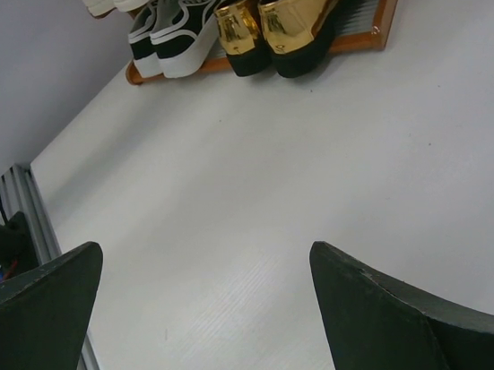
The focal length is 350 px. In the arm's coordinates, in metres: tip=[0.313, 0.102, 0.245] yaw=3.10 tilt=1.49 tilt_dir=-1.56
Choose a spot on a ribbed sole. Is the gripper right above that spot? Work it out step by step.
Ribbed sole: pixel (292, 64)
Going straight down, the gripper lands at: (328, 353)
Error right in the image ≈ 0.029 m (measured parallel to the ground, though from here the point appears left of the landing spot)
Error up in the image ≈ 0.345 m
Image right, in the arm's axes = (cos(yaw), sin(yaw)) = (cos(3.10), sin(3.10)) = (-0.999, 0.042)
Image up, in the arm's axes = (-sin(yaw), cos(yaw)) = (-0.042, -0.999)
Move = error right × image right + error up × image up = 0.029 × (-0.999, 0.042) + 0.345 × (-0.042, -0.999) = (-0.043, -0.343) m
Target = tip + move = (0.313, 0.102) + (-0.043, -0.343) = (0.270, -0.241) m
Length of the move = √((-0.043)² + (-0.343)²) = 0.346 m
Lined up (within 0.02 m)? 0.346 ≥ 0.02, so no
